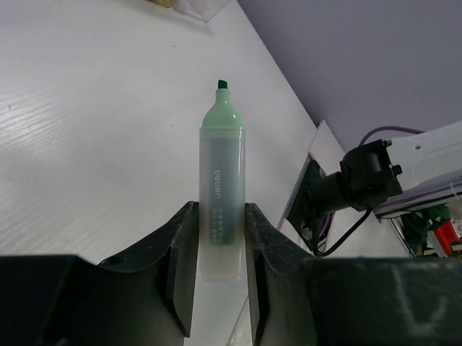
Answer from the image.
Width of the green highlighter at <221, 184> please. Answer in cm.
2.2 cm
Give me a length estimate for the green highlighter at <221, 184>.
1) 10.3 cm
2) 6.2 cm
1
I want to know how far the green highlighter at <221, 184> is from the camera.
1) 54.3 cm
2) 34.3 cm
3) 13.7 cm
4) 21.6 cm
3
